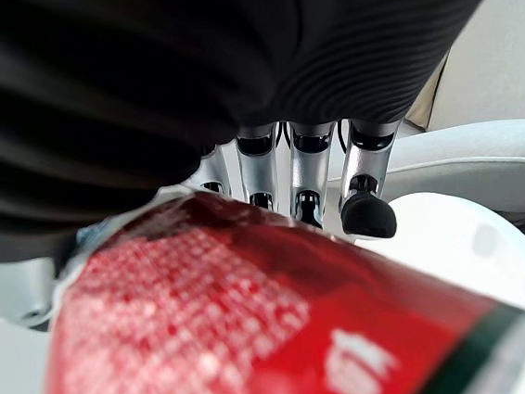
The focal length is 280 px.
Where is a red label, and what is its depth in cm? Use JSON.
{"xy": [219, 313], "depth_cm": 5.3}
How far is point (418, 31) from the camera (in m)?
0.051
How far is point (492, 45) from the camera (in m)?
0.473
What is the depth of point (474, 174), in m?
0.395
